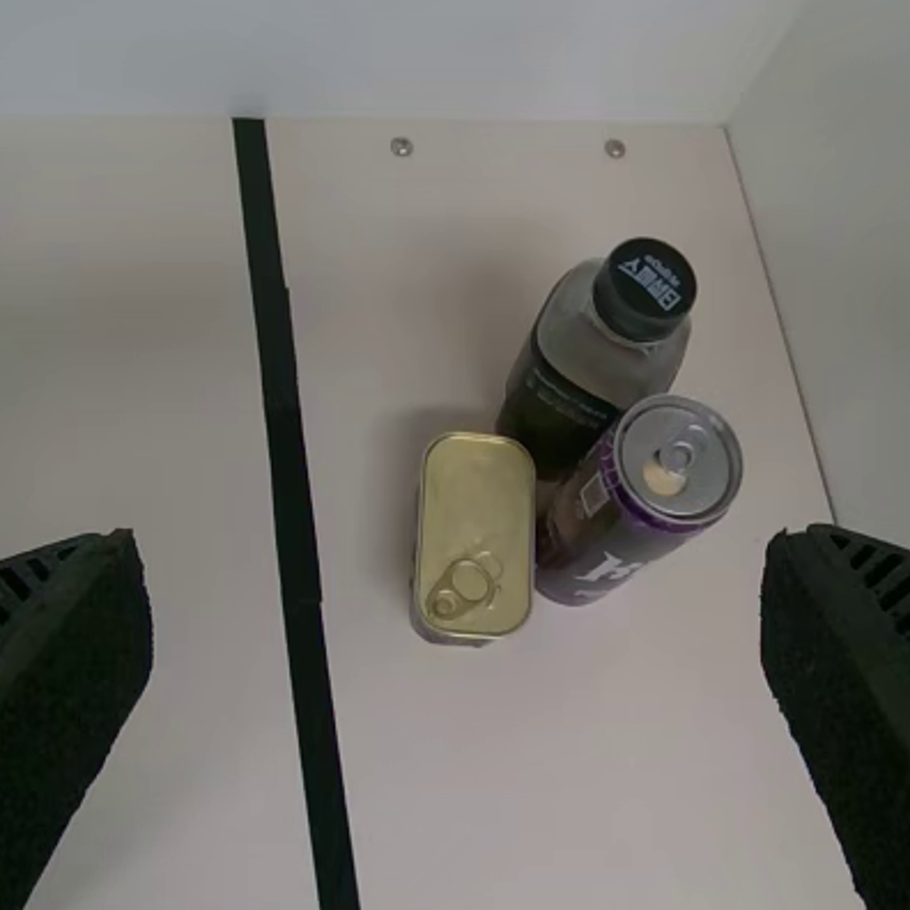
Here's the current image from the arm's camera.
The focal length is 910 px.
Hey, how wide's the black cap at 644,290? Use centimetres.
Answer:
Roughly 3.8 centimetres
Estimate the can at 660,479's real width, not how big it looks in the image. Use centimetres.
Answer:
Roughly 5.2 centimetres
